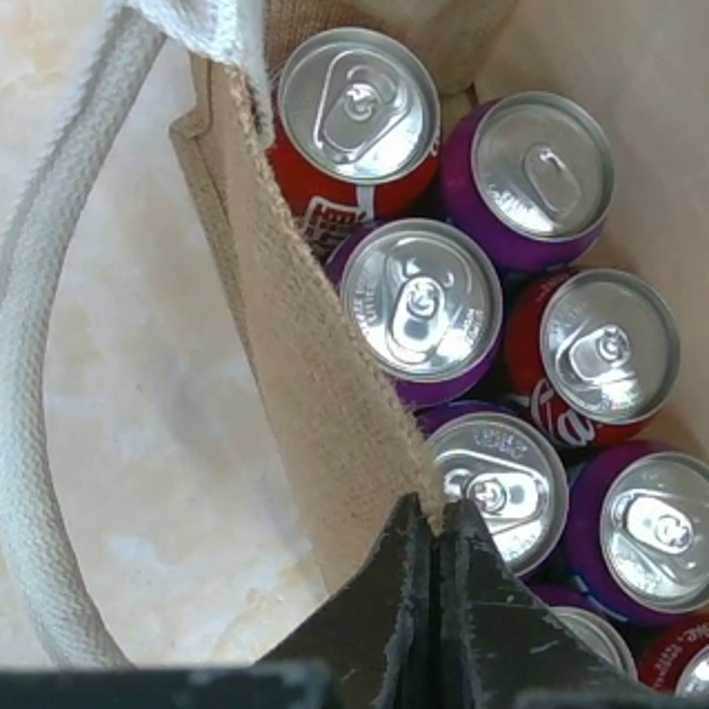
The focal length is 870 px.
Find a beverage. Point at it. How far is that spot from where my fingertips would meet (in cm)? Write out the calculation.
Where the fingertips would meet: pixel (441, 522), depth ~ 14.9 cm
Beverage: pixel (590, 341), depth ~ 28.8 cm
Forward = object depth - fingertip depth = 28.8 - 14.9 = 13.9 cm
Right of the fingertips ~ 5.0 cm
Down from the fingertips ~ -4.2 cm
Distance = sqrt(forward**2 + right**2 + down**2) = sqrt(13.9**2 + 5.0**2 + (-4.2)**2) = 15.4 cm
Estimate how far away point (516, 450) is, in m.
0.28
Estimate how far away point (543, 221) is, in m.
0.29
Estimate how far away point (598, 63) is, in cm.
30.6
